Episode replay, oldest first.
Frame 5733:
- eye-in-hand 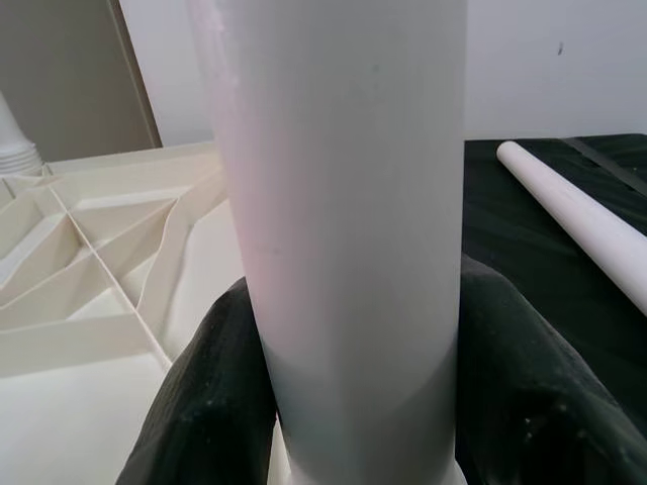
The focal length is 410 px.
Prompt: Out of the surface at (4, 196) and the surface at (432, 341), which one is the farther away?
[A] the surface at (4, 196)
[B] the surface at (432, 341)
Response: A

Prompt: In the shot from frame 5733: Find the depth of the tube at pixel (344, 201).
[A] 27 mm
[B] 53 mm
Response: B

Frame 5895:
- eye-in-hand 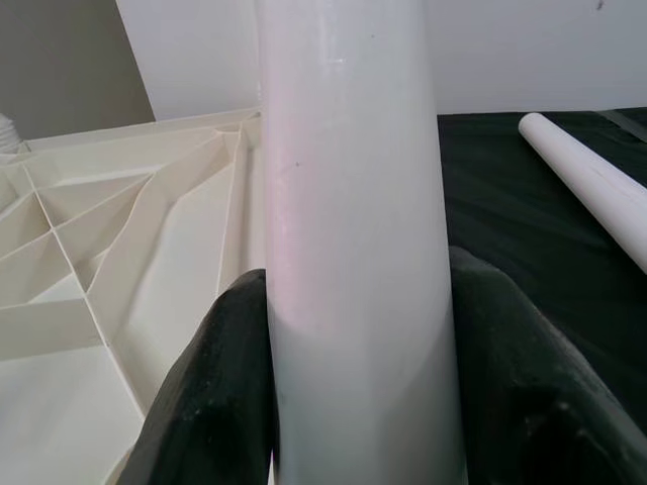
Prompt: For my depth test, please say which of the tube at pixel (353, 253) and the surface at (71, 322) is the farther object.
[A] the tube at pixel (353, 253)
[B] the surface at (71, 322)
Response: B

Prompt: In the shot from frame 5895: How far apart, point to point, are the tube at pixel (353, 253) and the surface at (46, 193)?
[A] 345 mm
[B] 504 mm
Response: A

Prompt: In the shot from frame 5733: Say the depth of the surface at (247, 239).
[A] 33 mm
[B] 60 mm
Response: B

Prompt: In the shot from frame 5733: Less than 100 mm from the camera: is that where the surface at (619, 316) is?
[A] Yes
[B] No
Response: B

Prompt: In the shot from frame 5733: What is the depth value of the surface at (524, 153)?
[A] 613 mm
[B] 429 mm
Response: B

